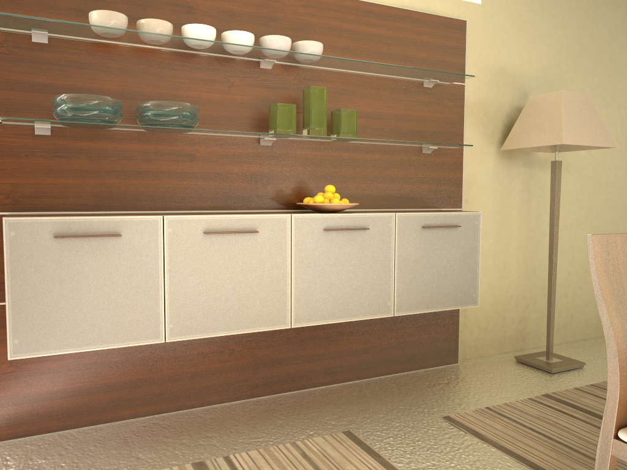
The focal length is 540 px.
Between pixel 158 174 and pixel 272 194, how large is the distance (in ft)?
2.02

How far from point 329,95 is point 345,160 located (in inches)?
15.0

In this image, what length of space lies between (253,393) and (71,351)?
1078 mm

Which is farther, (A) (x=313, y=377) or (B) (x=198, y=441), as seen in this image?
(A) (x=313, y=377)

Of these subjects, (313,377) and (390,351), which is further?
(390,351)

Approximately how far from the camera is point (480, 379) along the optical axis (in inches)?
132

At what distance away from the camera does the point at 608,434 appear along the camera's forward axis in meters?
1.56

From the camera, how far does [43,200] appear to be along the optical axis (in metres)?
2.48

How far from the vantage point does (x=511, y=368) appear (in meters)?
3.57

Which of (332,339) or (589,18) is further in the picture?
(589,18)

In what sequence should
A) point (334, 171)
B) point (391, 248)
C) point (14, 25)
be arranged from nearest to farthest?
point (14, 25) → point (391, 248) → point (334, 171)

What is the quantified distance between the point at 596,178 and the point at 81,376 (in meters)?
3.84

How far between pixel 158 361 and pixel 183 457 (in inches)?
22.6

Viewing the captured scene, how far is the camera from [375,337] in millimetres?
3343

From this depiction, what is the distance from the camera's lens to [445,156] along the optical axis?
349cm

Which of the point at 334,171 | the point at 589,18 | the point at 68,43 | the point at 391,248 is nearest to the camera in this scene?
the point at 68,43

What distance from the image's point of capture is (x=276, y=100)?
2.95 meters

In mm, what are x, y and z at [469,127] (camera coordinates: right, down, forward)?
(1037, -715, 3613)

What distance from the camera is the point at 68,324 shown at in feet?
7.36

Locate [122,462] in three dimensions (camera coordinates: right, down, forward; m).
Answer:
(-0.80, 0.96, 2.29)

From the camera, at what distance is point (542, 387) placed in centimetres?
322

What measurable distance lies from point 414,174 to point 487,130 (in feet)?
2.32

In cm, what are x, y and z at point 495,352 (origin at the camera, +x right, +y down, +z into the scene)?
(129, 83, 385)
